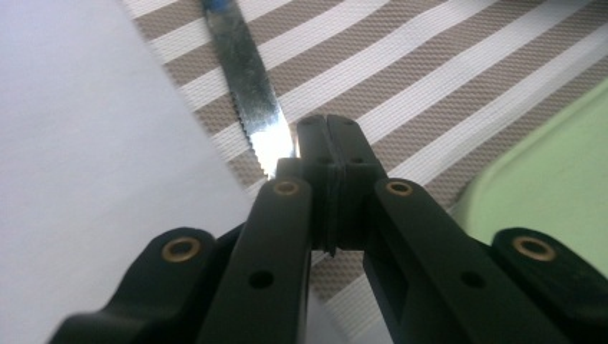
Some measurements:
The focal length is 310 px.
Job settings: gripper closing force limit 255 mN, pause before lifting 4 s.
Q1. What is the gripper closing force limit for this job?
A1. The gripper closing force limit is 255 mN.

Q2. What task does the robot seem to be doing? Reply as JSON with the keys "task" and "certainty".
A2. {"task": "picking up or placing a table knife", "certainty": "medium"}

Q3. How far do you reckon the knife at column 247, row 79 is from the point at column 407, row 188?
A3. I get 71 mm.

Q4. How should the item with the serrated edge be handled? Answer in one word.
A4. Carefully

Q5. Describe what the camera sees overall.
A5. A black two-fingered gripper reaches over a grey-brown and white striped woven surface, with its fingertips together near a serrated metal blade. A plain pale area fills the left side, and part of a light green object with a rounded corner shows on the right.

